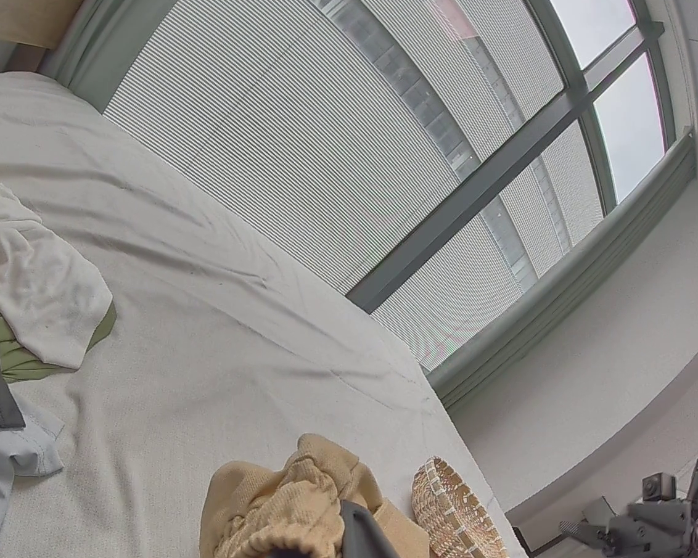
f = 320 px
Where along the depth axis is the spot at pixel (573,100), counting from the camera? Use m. Its depth is about 1.33 m.
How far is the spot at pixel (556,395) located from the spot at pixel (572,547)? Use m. My estimate is 1.13 m.
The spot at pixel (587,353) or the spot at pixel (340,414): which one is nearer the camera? Looks like the spot at pixel (340,414).
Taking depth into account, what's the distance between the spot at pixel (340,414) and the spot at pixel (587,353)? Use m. Somewhere around 1.82 m.
